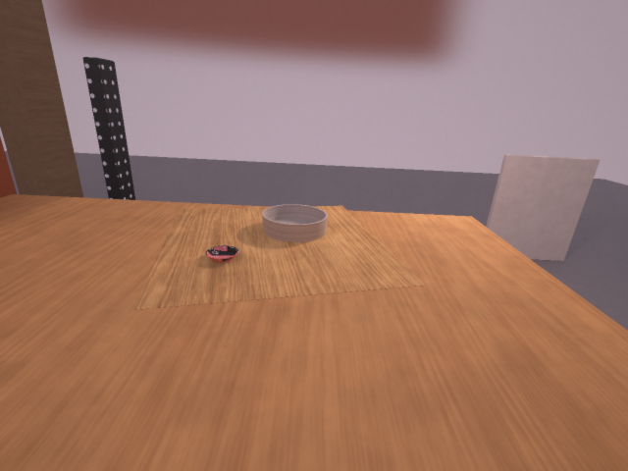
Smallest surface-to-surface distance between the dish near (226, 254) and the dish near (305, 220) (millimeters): 90 mm
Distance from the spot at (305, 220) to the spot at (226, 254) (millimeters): 224 mm
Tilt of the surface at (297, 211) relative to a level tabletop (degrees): 88°
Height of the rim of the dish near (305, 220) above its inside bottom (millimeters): 30 mm
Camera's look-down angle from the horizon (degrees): 22°
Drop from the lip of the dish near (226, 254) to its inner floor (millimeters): 9 mm
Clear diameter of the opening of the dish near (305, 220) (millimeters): 122 mm
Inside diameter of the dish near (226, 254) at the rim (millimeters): 48 mm
